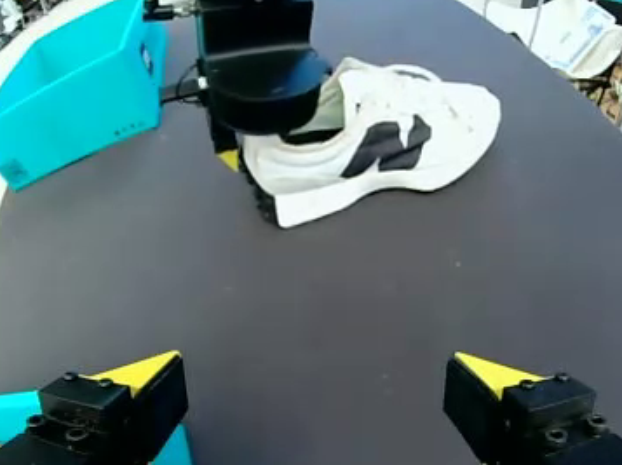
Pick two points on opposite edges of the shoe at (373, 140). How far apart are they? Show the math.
Actual span ≈ 13.1 cm
Endpoints: (353, 61), (386, 189)
Apparent span = √((386 − 353)² + (189 − 61)²) = 132 px
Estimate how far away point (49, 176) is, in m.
0.476
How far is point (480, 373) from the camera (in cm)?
8.8
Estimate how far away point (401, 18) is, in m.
0.630
